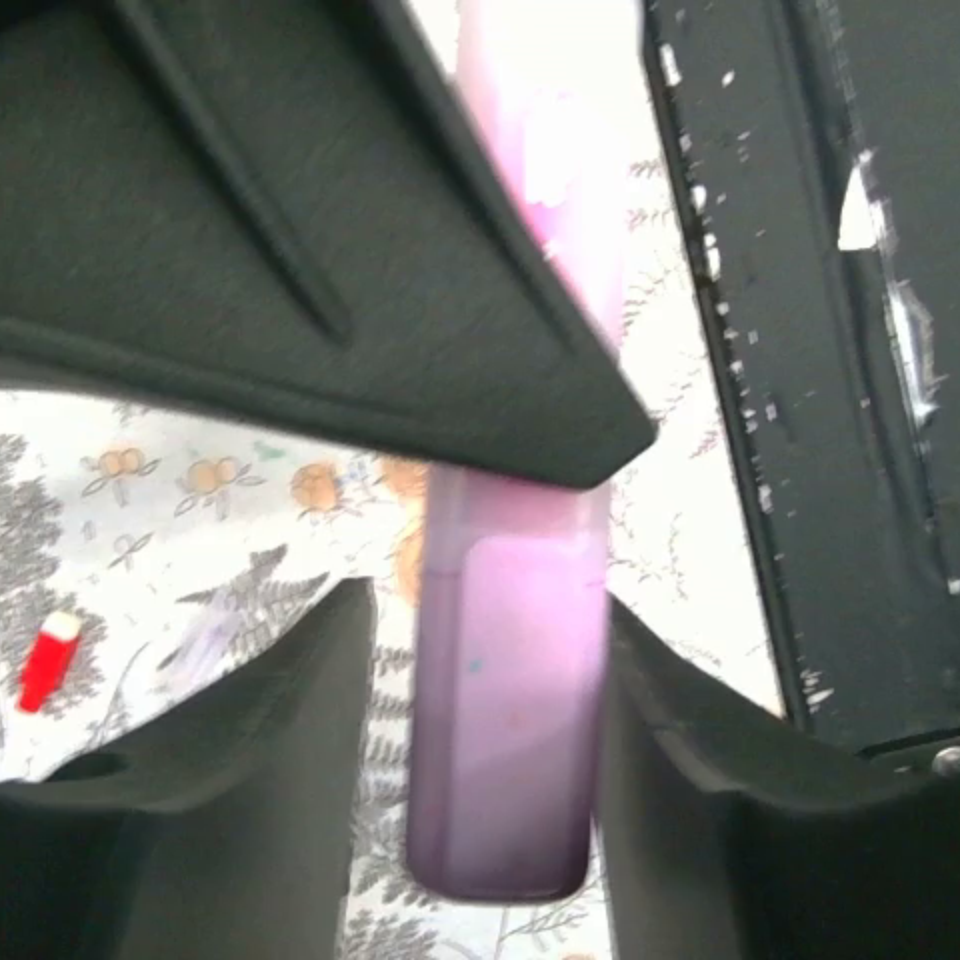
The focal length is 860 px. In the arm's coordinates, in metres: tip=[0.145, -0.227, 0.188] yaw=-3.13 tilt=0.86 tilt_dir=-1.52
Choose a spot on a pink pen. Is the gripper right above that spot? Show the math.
Pink pen: at (513, 629)
Where the gripper would land: (477, 597)
Error right in the picture ≈ 0.008 m
Error up in the picture ≈ 0.003 m
Picture right, in the arm's axes = (cos(yaw), sin(yaw)) = (cos(-3.13), sin(-3.13)) = (-1.000, -0.012)
Picture up, in the arm's axes = (-sin(yaw), cos(yaw)) = (0.012, -1.000)
Move = error right × picture right + error up × picture up = 0.008 × (-1.000, -0.012) + 0.003 × (0.012, -1.000) = (-0.008, -0.003) m
Target = tip + move = (0.145, -0.227) + (-0.008, -0.003) = (0.137, -0.230) m
Distance to move = √((-0.008)² + (-0.003)²) = 0.009 m
Lined up (within 0.02 m)? 0.009 < 0.02, so yes
